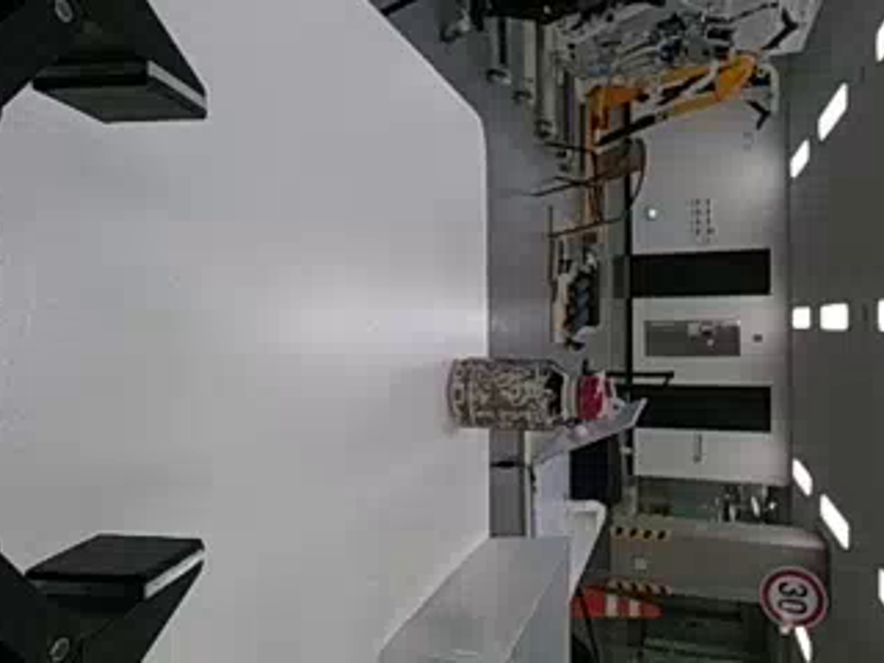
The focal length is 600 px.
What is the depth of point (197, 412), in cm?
26.1
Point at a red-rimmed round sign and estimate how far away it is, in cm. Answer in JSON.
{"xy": [796, 600], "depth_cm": 432.9}
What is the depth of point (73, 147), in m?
0.207
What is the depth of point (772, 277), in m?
7.287
